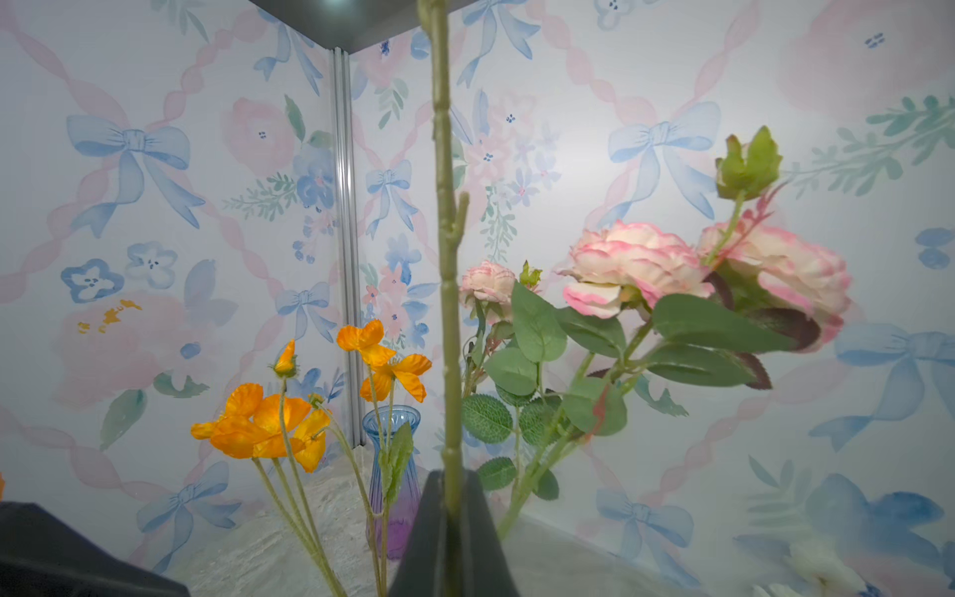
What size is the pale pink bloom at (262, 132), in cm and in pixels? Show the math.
Actual span ≈ 14.2 cm
Edge pixels: (236, 159), (282, 112)
Apparent span = sqrt((282 - 236)^2 + (159 - 112)^2) = 66 px
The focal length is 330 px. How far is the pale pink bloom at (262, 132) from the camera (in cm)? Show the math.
Distance from the camera = focal length * actual span / apparent span = 330 * 14.2 / 66 = 71.0 cm
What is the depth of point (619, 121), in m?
0.533
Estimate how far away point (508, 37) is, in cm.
61.7
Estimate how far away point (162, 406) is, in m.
0.579
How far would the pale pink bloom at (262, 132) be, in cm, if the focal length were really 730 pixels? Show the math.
Distance from the camera = focal length * actual span / apparent span = 730 * 14.2 / 66 = 157.1 cm
